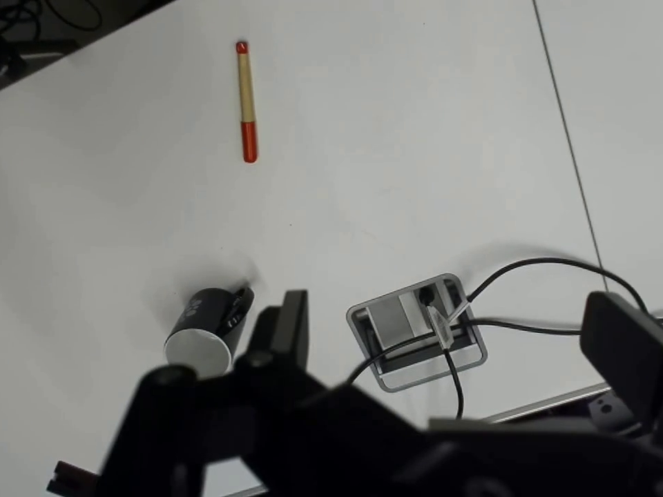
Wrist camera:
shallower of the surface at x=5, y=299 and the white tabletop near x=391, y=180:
The white tabletop near x=391, y=180.
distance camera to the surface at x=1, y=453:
841mm.
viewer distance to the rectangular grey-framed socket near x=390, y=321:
704mm.
